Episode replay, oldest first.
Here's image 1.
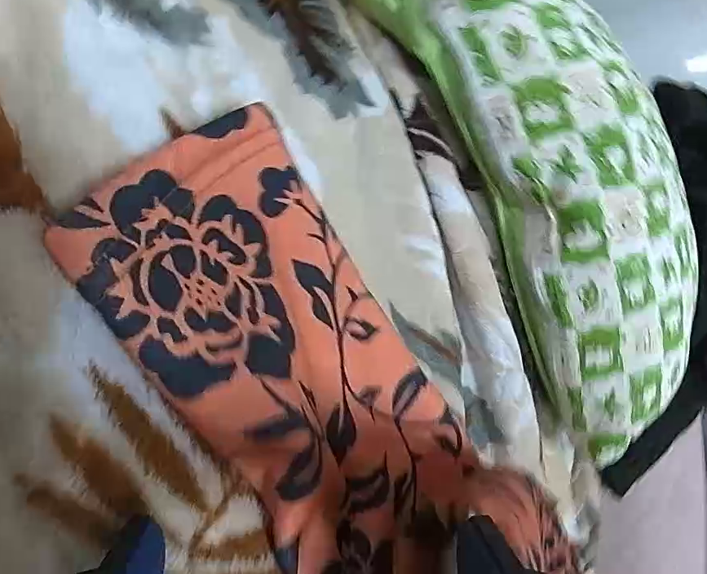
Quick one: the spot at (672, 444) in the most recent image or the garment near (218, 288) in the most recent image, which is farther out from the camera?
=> The spot at (672, 444) in the most recent image.
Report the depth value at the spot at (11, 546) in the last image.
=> 7.0 cm.
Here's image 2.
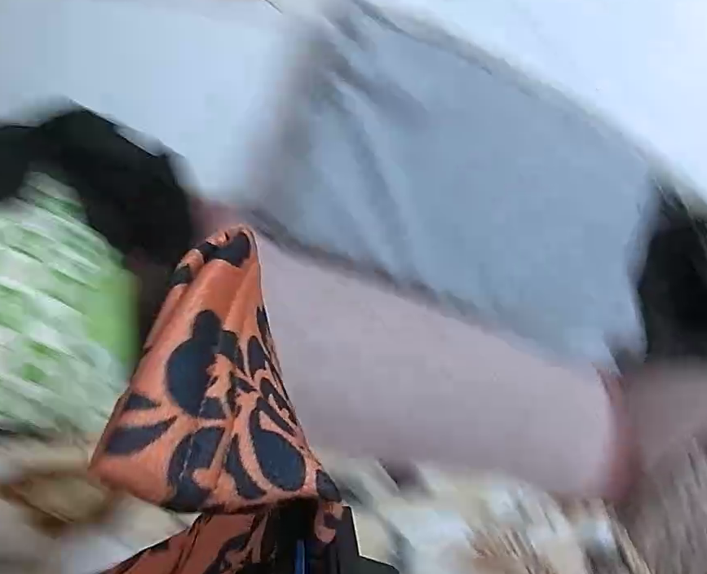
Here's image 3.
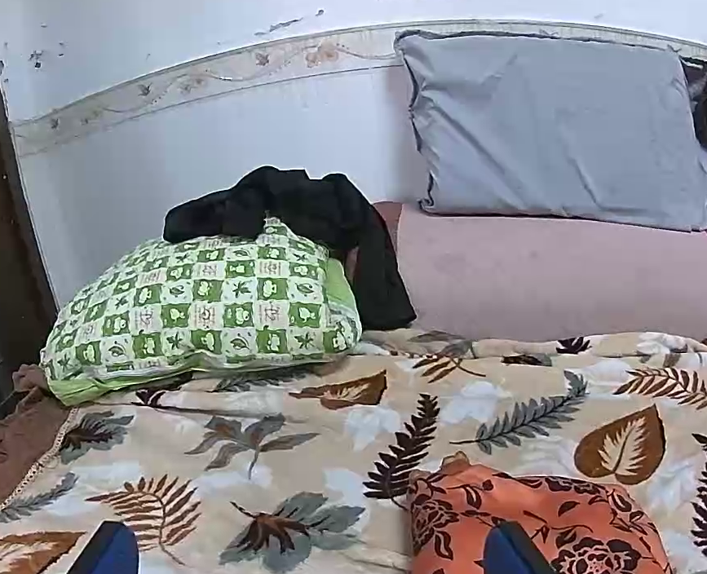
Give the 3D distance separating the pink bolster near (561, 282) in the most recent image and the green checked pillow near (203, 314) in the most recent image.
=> 57.0 cm.
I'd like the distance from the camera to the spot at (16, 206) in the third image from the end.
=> 9.9 cm.
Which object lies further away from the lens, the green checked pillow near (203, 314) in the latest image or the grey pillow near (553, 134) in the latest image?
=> The grey pillow.
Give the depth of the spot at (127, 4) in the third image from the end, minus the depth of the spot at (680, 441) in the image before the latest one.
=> -53.2 cm.
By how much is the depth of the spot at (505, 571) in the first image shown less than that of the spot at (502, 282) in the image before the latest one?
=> 61.6 cm.
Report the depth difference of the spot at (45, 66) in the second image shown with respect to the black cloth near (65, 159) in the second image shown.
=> 15.6 cm.
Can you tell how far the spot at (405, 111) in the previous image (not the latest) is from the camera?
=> 64.2 cm.
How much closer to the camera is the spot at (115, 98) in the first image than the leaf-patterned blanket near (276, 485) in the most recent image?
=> 38.4 cm.
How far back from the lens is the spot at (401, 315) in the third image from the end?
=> 25.4 cm.
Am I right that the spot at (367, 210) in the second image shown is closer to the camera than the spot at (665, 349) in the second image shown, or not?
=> Yep.
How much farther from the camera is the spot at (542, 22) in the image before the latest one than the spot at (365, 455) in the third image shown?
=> 14.1 cm.
